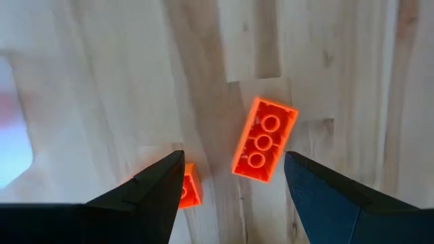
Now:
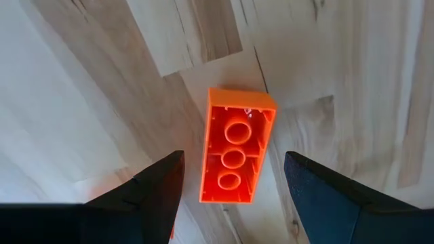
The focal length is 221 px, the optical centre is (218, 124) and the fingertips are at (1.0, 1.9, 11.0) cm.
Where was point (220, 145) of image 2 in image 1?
[256, 131]
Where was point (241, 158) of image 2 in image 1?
[268, 143]
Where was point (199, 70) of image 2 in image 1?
[252, 84]
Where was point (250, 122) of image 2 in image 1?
[280, 118]
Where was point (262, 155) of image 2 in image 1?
[283, 143]
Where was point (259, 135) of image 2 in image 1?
[283, 129]
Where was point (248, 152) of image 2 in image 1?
[273, 141]
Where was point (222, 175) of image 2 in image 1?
[253, 154]
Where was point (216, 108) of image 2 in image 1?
[261, 103]
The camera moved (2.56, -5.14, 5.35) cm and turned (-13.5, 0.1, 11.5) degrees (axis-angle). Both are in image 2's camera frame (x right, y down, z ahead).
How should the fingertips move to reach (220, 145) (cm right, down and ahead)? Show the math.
Match in image 1: (256, 131)
Lens distortion: small
Without the rotation = (256, 131) rotated by (13.5, -0.1, -11.5) degrees = (252, 71)
Disparity in y = 71 - 145 = -74 px
Pixels from centre = 71 - 124 = -53 px
Depth = (focal length * move down - pixels from centre * move ahead) / disparity = (221 * (-5.14) - (-53) * 5.35) / (-74) = (-1135.94 - (-283.55)) / (-74) = -852.39 / (-74) = 11.5 cm
Right of the camera = (x - centre x) * depth / focal length = (220 - 218) * 11.5 / 221 = 0.1 cm
Down from the camera = (y - centre y) * depth / focal length = (145 - 124) * 11.5 / 221 = 1.1 cm
From the fingertips = (right, down, depth) - fingertips = (0.1, 1.1, 11.5) - (1.0, 1.9, 11.0) = (-0.9, -0.8, 0.5) cm
Between the fingers? maybe
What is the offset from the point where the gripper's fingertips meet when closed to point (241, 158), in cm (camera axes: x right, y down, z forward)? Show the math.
Match in image 1: (268, 143)
Lens distortion: small
Without the rotation = (268, 143) rotated by (13.5, -0.1, -11.5) degrees = (266, 80)
Disparity in y = 80 - 158 = -78 px
Pixels from centre = 80 - 124 = -44 px
Depth = (focal length * move down - pixels from centre * move ahead) / disparity = (221 * (-5.14) - (-44) * 5.35) / (-78) = (-1135.94 - (-235.4)) / (-78) = -900.54 / (-78) = 11.5 cm
Right of the camera = (x - centre x) * depth / focal length = (241 - 218) * 11.5 / 221 = 1.2 cm
Down from the camera = (y - centre y) * depth / focal length = (158 - 124) * 11.5 / 221 = 1.8 cm
From the fingertips = (right, down, depth) - fingertips = (1.2, 1.8, 11.5) - (1.0, 1.9, 11.0) = (0.2, -0.1, 0.5) cm
Between the fingers? maybe
